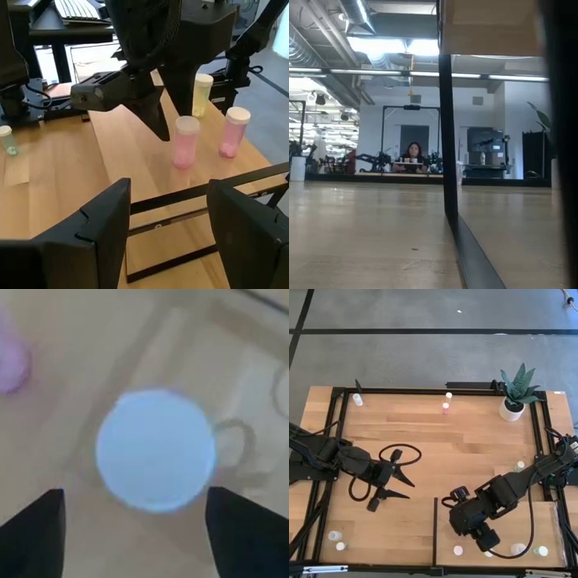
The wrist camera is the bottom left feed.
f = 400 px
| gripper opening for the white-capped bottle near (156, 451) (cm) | 2.5 |
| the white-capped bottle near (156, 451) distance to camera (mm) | 84 |
